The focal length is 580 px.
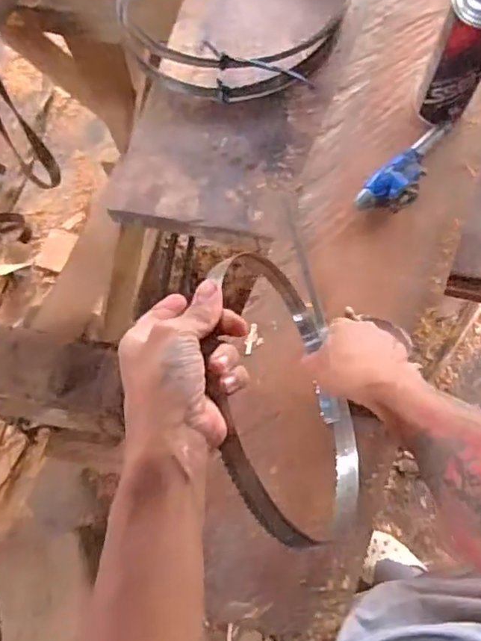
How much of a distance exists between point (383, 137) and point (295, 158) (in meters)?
0.128

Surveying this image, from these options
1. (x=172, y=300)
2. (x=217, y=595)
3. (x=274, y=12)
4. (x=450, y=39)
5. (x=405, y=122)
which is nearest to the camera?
(x=172, y=300)

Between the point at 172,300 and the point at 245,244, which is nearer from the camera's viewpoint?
the point at 172,300

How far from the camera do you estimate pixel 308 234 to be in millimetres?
684

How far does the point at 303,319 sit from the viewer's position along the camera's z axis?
1.996 feet

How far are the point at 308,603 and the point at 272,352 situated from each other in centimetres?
25.4

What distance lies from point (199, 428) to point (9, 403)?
0.971 metres

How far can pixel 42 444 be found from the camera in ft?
4.801

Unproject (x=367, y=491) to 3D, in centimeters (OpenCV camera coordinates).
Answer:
(13.0, 17.5, 58.1)

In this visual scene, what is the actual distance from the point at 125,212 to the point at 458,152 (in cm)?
44.7

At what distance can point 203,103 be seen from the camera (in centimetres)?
84.6

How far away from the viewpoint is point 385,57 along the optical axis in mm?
769

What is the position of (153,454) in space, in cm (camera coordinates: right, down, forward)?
(-5.2, 8.1, 34.8)

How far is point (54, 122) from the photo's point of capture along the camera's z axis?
1.897 m

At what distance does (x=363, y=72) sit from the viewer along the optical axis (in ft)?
2.519

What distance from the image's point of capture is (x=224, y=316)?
419 millimetres

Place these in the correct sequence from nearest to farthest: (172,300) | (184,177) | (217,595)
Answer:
(172,300), (217,595), (184,177)

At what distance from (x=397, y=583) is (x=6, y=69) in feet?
6.584

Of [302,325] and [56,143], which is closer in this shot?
[302,325]

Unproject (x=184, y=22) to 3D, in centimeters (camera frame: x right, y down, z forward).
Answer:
(-8.5, -45.8, 90.9)

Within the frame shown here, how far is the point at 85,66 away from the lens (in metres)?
1.328

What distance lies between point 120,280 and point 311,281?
2.004 feet

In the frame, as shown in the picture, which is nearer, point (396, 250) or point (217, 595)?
point (217, 595)
